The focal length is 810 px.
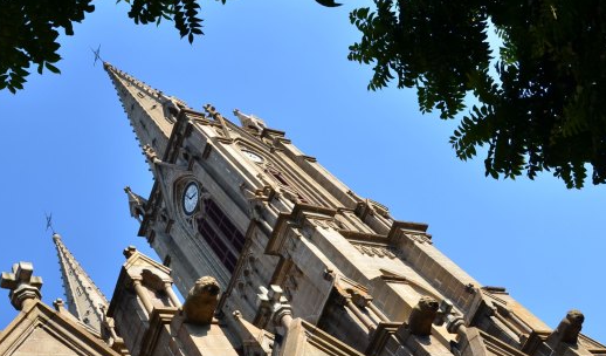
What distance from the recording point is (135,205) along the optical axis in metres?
44.4

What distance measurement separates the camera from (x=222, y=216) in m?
36.4

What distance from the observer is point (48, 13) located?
798 cm

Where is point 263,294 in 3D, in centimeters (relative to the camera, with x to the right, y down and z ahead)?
(-81, 240, 1663)

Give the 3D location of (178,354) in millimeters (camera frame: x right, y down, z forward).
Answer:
(-2003, 2831, 12879)

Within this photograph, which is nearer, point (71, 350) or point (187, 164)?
point (71, 350)

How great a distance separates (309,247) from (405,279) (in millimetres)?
3750

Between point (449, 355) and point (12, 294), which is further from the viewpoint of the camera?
point (449, 355)

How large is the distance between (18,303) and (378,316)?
9927mm

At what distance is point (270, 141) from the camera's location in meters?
44.2

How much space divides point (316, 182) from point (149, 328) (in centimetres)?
2625

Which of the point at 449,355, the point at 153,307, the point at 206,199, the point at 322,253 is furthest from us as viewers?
the point at 206,199

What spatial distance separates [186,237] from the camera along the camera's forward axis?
38.9m

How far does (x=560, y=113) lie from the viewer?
12.0 metres

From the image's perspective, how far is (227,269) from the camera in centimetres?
3452

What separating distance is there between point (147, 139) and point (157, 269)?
33.7m

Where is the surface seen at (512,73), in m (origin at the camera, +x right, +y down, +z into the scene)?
(3.10, -1.55, 12.23)

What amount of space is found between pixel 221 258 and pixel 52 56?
27598mm

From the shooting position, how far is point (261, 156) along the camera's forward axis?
136 feet

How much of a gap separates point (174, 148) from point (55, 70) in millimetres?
33777

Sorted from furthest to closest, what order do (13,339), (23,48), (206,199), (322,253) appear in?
1. (206,199)
2. (322,253)
3. (13,339)
4. (23,48)

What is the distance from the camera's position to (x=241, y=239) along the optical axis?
3422cm

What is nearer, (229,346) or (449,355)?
(229,346)
